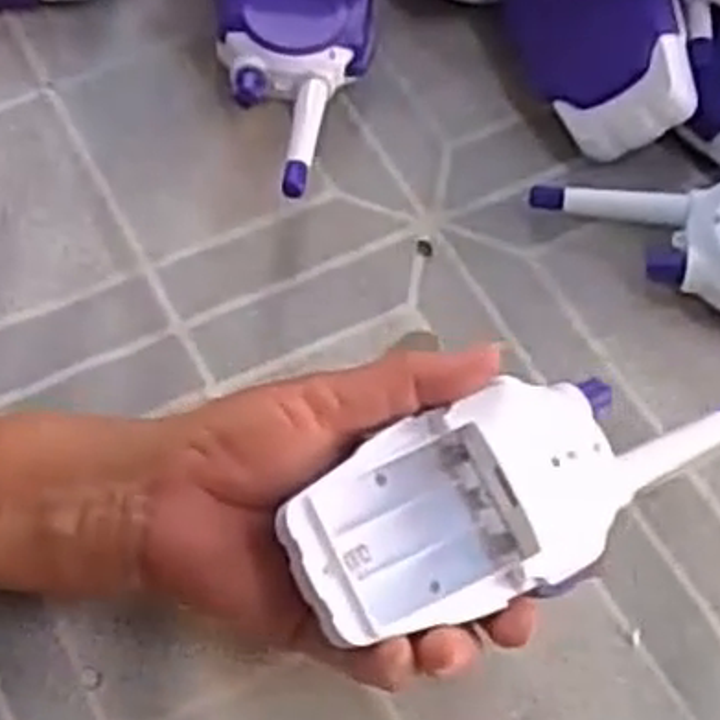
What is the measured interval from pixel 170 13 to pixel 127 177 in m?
0.087

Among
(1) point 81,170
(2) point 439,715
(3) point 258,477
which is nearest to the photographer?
(3) point 258,477

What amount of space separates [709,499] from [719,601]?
0.037 metres

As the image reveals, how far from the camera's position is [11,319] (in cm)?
44.2

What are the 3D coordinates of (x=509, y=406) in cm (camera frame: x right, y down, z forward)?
(4.5, 1.4, 37.2)

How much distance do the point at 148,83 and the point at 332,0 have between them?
8.6cm

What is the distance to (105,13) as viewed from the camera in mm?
509

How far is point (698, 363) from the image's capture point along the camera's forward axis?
47.5cm

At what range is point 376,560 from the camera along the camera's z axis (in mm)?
358

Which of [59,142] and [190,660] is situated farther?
[59,142]

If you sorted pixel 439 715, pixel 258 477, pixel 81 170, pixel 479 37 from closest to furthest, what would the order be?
pixel 258 477
pixel 439 715
pixel 81 170
pixel 479 37

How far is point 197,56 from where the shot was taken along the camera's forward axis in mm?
509

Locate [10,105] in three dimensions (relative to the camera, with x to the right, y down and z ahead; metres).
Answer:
(-0.148, -0.108, 0.483)

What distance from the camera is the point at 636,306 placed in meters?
0.483

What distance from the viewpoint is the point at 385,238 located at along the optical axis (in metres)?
0.487

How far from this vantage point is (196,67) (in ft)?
1.669

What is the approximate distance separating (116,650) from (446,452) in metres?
0.130

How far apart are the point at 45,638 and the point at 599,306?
0.250 m

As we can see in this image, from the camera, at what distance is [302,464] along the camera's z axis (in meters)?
0.361

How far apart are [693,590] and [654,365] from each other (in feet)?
0.295

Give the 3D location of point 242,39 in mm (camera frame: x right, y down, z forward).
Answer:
(-49, -131, 478)
